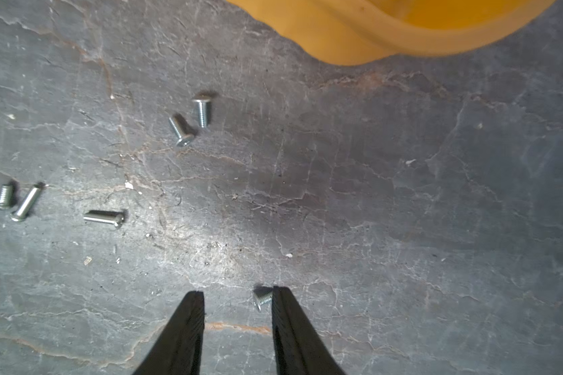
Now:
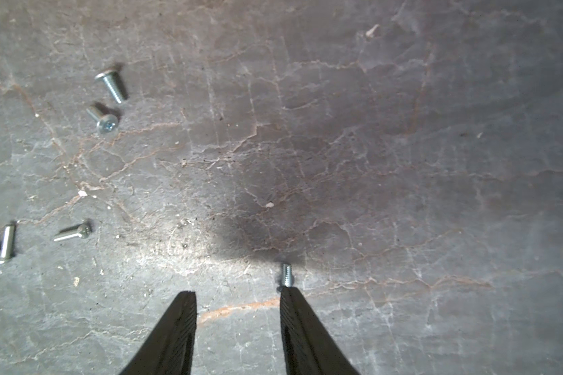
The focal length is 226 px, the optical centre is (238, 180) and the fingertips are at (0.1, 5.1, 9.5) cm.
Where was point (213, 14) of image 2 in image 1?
[308, 93]
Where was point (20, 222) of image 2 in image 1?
[48, 186]
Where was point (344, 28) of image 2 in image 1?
[394, 151]
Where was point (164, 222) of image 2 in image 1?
[197, 238]
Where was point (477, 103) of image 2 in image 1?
[450, 238]
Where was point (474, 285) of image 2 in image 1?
[400, 356]
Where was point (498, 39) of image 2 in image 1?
[477, 203]
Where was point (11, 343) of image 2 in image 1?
out of view
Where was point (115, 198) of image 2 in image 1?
[160, 202]
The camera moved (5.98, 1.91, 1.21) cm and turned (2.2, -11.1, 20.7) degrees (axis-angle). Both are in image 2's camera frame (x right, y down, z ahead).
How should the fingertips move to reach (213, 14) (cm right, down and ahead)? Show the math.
In image 1: (308, 93)
Lens distortion: small
Without the rotation = (308, 93) rotated by (-2.2, 11.1, -20.7) degrees = (320, 69)
Shift in x = 320 - 213 = 107 px
Pixels from centre = 320 - 238 = 82 px
Depth = (focal length · move right - pixels from centre · move ahead) / shift = (226 · 5.98 - 82 · 1.21) / 107 = (1351.48 - 99.22) / 107 = 1252.26 / 107 = 11.7 cm
Right of the camera ≈ -1.3 cm
Down from the camera ≈ -8.0 cm
From the fingertips = (right, down, depth) - fingertips = (-1.3, -8.0, 11.7) - (0.1, 5.1, 9.5) = (-1.4, -13.1, 2.2) cm
Is that point where the fingertips would close? no
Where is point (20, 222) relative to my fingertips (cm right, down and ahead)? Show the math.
In image 1: (48, 186)
Lens distortion: small
Without the rotation = (48, 186) rotated by (-2.2, 11.1, -20.7) degrees = (125, 245)
Shift in x = 125 - 20 = 105 px
Pixels from centre = 125 - 238 = -113 px
Depth = (focal length · move right - pixels from centre · move ahead) / shift = (226 · 5.98 - (-113) · 1.21) / 105 = (1351.48 - (-136.73)) / 105 = 1488.21 / 105 = 14.2 cm
Right of the camera = (x - centre x) · depth / focal length = (20 - 238) · 14.2 / 226 = -13.7 cm
Down from the camera = (y - centre y) · depth / focal length = (222 - 180) · 14.2 / 226 = 2.6 cm
From the fingertips = (right, down, depth) - fingertips = (-13.7, 2.6, 14.2) - (0.1, 5.1, 9.5) = (-13.8, -2.5, 4.7) cm
Is that point where the fingertips would close? no
